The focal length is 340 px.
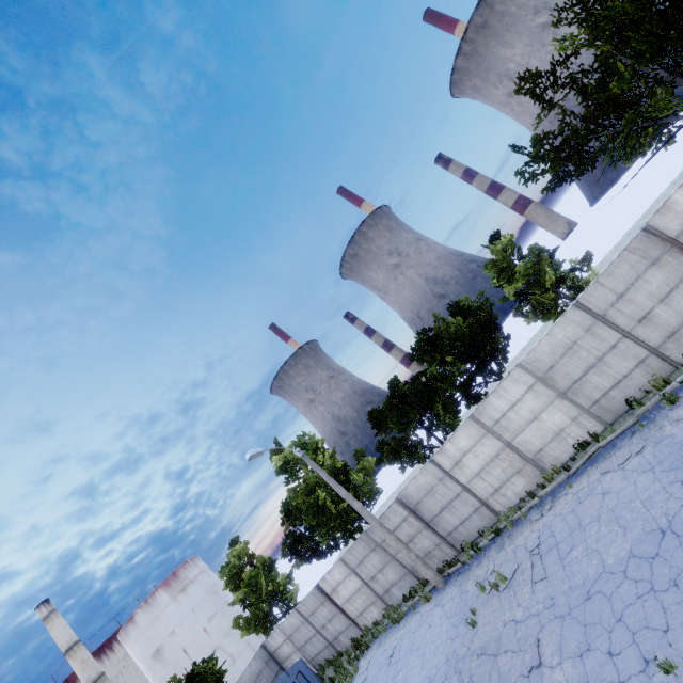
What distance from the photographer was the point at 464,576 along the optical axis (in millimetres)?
14094

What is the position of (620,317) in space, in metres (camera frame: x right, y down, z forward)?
(9.39, -0.81, 11.49)

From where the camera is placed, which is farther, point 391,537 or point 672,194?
point 391,537

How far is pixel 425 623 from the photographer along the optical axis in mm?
14305

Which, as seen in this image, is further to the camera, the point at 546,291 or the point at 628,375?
the point at 546,291

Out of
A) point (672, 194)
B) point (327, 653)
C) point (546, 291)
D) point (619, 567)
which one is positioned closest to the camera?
point (619, 567)

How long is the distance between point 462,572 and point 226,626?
49729 mm

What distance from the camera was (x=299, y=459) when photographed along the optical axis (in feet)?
70.5

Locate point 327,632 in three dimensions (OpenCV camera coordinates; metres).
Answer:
(-0.87, 17.63, 20.70)

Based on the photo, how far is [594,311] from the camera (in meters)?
11.7

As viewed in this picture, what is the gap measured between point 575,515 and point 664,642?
15.6 feet

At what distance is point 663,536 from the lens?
7.62 m

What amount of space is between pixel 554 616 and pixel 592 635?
139 centimetres

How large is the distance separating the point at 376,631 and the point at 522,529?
1062 cm

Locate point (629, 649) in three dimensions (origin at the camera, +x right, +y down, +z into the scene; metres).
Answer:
(5.59, 5.98, 6.63)

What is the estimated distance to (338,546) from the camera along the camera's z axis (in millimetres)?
25125

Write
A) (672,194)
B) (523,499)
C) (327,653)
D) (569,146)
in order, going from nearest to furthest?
(672,194), (523,499), (569,146), (327,653)

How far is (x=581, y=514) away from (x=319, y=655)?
20120 millimetres

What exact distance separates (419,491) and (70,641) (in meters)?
51.4

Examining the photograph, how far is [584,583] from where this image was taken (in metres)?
8.62

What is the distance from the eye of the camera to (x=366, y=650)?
57.7 feet

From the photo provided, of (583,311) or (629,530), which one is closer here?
(629,530)

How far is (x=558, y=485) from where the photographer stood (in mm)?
12656
